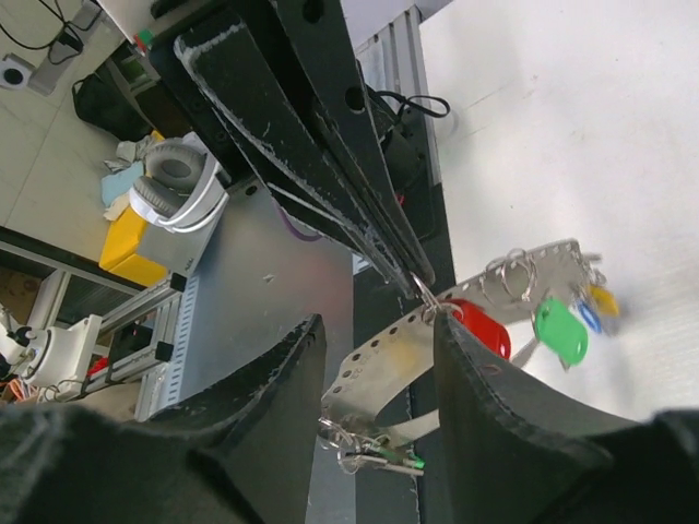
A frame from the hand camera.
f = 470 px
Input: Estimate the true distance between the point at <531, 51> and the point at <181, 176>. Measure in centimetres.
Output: 64.0 centimetres.
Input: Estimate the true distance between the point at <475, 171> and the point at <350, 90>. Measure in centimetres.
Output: 33.6 centimetres.
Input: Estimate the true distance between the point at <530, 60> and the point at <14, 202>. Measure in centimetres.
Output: 252.3 centimetres.
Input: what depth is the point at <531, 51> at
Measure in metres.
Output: 0.491 metres.
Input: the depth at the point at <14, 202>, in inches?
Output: 90.6 inches.
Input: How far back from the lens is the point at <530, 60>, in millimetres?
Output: 486 millimetres.
